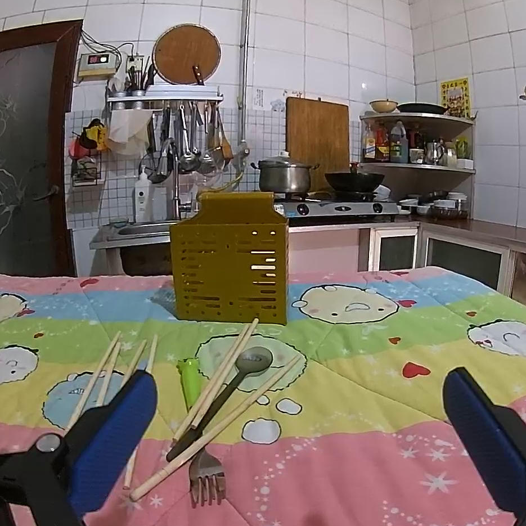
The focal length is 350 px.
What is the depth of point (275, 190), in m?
1.546
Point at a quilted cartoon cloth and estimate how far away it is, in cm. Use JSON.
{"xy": [358, 515], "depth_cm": 16.0}
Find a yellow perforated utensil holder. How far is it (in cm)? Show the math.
Pixel: (229, 253)
Edges: (172, 257), (287, 258)
Span in the image = √((287 − 172)² + (258 − 257)²) = 115 px
True span ≈ 15.0 cm
Distance from the camera = focal length × true span / span in the image = 350 × 15.0 / 115 = 45.7 cm
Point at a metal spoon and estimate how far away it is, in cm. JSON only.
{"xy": [255, 360], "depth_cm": 33.1}
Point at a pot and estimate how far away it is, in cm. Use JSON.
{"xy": [283, 174], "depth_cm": 152.8}
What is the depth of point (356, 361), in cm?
33.7
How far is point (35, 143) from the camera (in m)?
1.290
